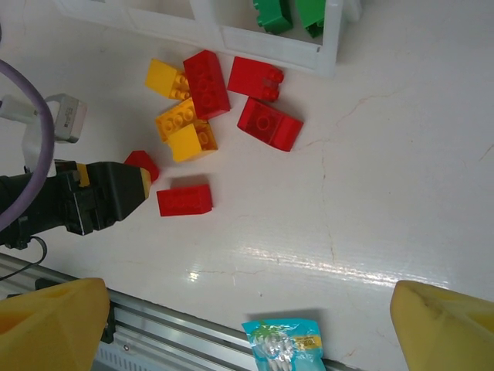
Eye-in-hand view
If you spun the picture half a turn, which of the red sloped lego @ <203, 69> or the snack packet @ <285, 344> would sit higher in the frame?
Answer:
the snack packet
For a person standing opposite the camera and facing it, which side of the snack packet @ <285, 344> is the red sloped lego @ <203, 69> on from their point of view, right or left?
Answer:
right
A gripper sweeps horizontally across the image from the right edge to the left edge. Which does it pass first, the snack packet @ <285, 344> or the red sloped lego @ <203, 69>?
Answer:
the snack packet
